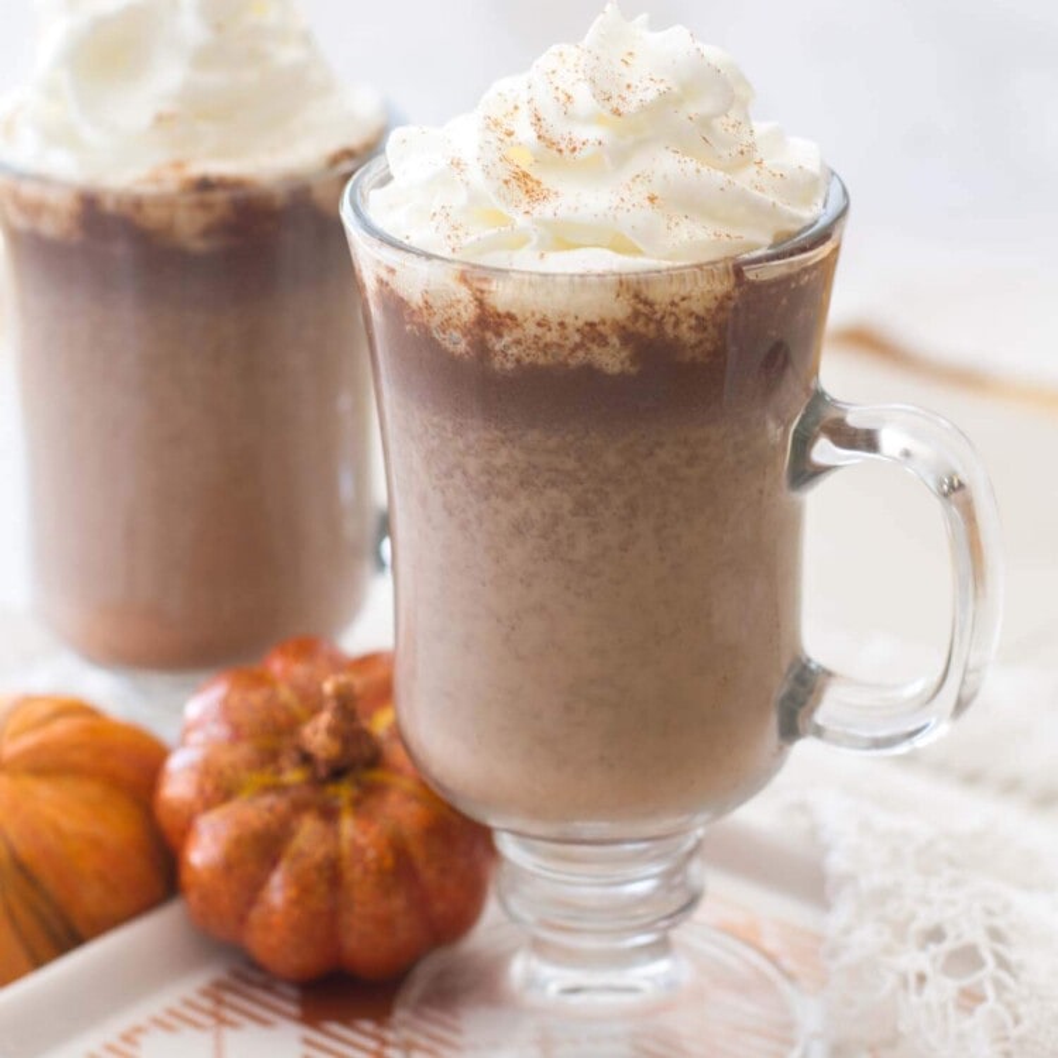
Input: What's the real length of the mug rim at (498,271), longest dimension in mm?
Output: I'd say 72 mm.
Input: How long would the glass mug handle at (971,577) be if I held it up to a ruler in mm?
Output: I'd say 53 mm.
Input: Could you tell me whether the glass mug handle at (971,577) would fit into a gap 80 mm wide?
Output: yes
